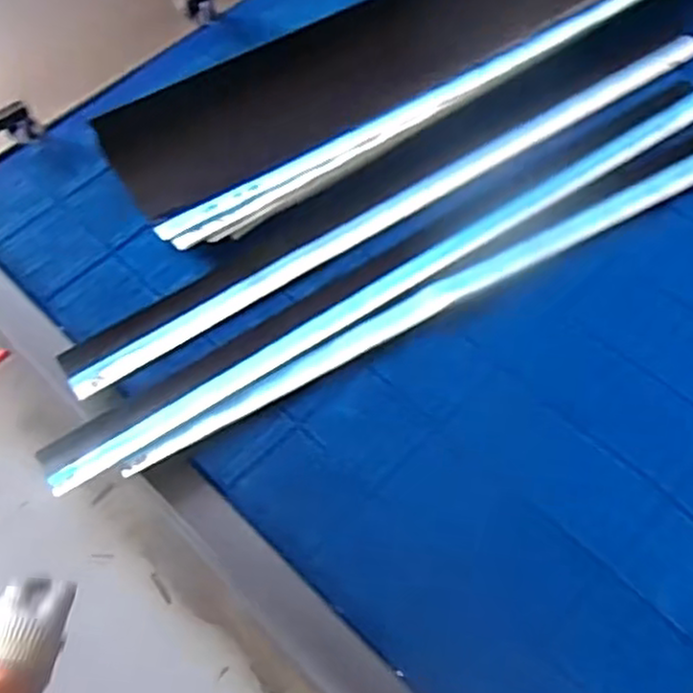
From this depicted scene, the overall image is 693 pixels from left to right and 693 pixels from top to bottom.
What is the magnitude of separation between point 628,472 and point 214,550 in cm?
41.2

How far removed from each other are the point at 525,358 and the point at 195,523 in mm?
378

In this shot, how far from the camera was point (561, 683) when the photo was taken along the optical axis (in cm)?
63.4

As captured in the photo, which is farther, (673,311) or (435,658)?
(673,311)

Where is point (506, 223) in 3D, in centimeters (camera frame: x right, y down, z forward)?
(17.6, -13.4, 85.9)

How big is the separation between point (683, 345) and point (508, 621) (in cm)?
35.9

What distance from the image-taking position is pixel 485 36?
1.20 meters

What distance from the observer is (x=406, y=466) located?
717 millimetres

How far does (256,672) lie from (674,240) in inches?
36.82

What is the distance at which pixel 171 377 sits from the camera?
2.429 ft

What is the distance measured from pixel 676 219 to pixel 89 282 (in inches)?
26.31

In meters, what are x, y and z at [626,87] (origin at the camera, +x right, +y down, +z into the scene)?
(0.335, -0.310, 0.965)

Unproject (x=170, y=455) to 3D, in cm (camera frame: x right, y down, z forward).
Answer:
(-17.2, 10.6, 69.4)

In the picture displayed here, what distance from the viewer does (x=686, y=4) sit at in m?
1.05

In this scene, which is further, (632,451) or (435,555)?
(632,451)

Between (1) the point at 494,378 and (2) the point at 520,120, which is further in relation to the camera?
(2) the point at 520,120

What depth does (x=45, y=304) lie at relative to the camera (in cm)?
76.6

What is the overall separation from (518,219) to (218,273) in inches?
13.45

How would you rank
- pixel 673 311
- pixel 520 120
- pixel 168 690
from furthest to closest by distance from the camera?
1. pixel 168 690
2. pixel 520 120
3. pixel 673 311

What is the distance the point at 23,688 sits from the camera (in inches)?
19.45

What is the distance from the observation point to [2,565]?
4.144 ft

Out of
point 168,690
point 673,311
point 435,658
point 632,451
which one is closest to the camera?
point 435,658

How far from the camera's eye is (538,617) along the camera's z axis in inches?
25.96
